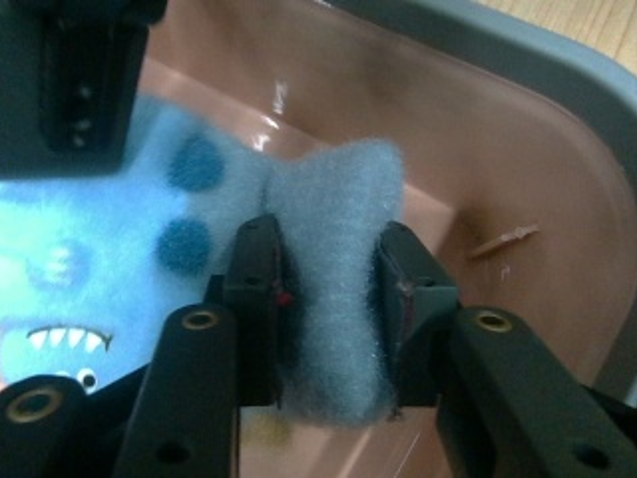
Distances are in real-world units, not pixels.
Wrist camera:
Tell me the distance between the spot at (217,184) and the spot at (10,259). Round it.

5 cm

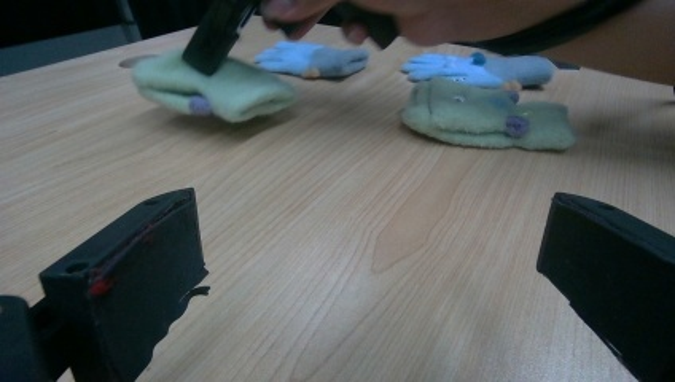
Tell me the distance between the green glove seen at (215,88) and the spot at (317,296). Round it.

16 cm

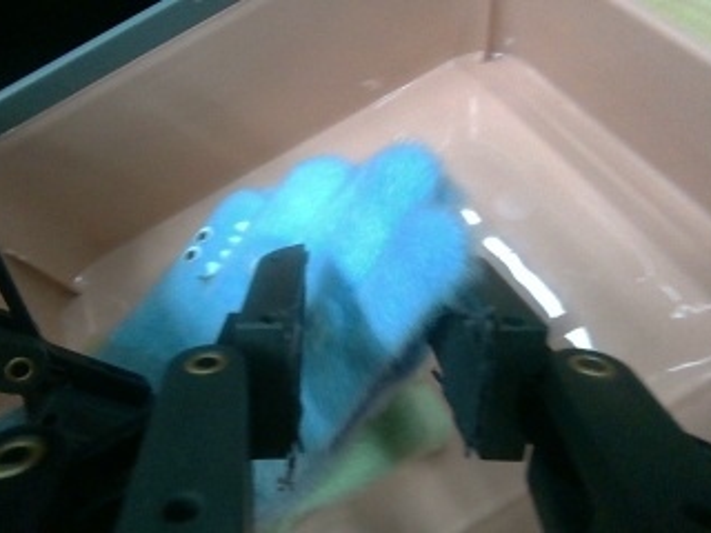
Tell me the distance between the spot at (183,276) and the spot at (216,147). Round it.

9 cm

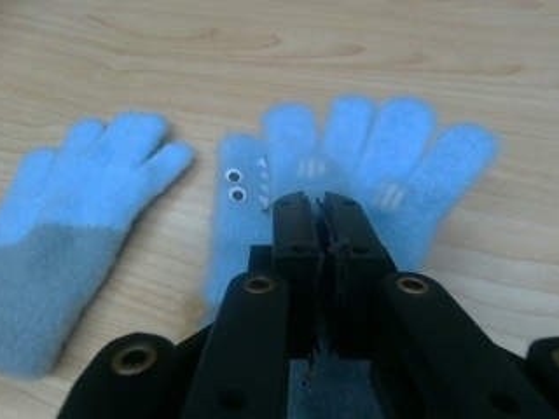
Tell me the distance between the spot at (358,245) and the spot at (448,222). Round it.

10 cm

